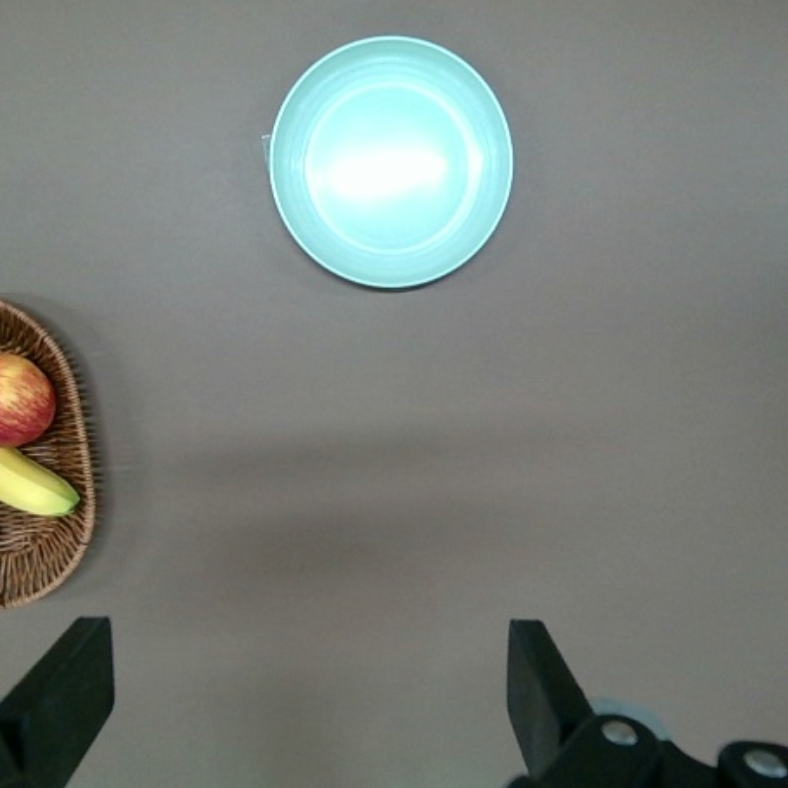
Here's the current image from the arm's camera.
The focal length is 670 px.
**Question:** need width of the mint-green plate at (x=390, y=142)
Reply in plain English.
**Answer:** I'd put it at 0.197 m.

